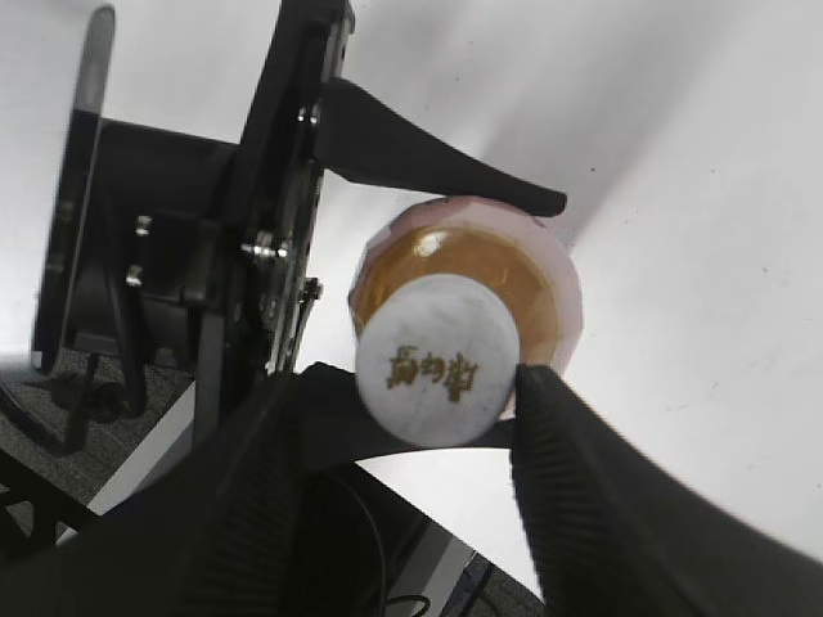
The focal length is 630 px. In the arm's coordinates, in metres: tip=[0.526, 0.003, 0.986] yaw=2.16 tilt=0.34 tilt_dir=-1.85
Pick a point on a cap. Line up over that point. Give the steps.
Cap: pixel (437, 357)
Spot straight below the gripper: (408, 417)
Gap right in the picture ≈ 0.007 m
Gap up in the picture ≈ 0.014 m
Picture right, in the arm's axes = (cos(yaw), sin(yaw)) = (cos(2.16), sin(2.16)) = (-0.556, 0.831)
Picture up, in the arm's axes = (-sin(yaw), cos(yaw)) = (-0.831, -0.556)
Move = gap right × picture right + gap up × picture up = 0.007 × (-0.556, 0.831) + 0.014 × (-0.831, -0.556) = (-0.016, -0.002) m
Goal = tip + move = (0.526, 0.003) + (-0.016, -0.002) = (0.510, 0.001) m
Distance to move = √((-0.016)² + (-0.002)²) = 0.016 m
Lined up already (within 0.02 m)? 0.016 < 0.02, so yes
